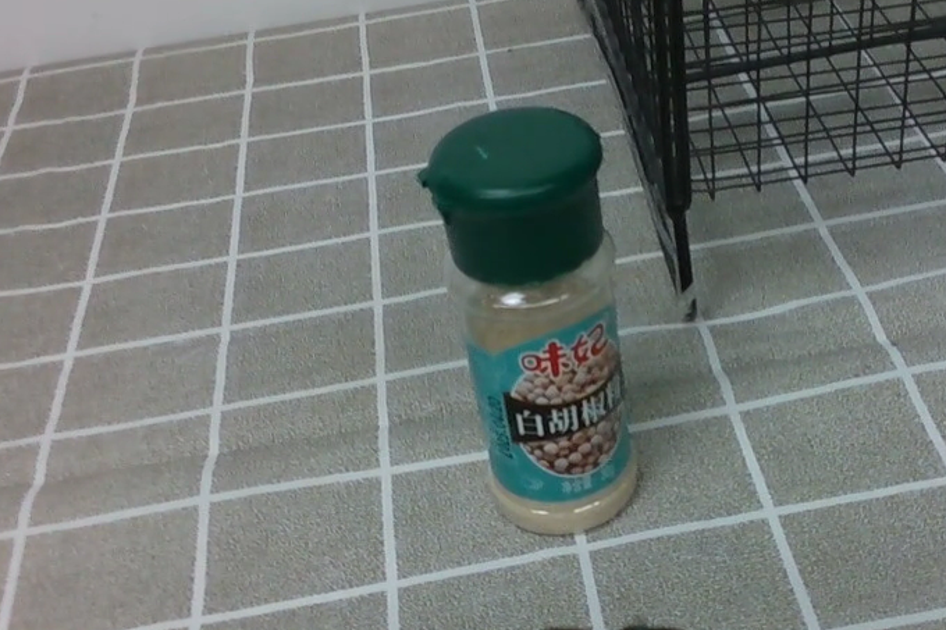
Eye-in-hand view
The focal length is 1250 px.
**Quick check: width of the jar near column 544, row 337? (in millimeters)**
34

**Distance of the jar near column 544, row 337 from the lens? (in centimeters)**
27

